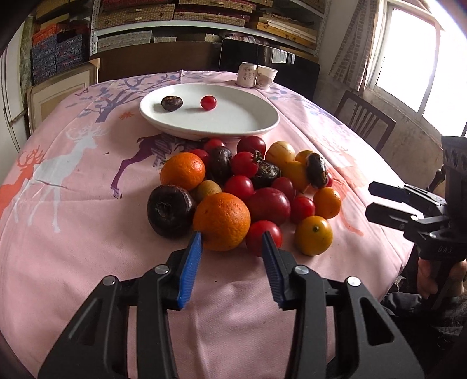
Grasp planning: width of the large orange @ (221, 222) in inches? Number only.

1.6

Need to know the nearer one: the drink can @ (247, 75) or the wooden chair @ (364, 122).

drink can

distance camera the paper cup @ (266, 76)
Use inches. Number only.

20.5

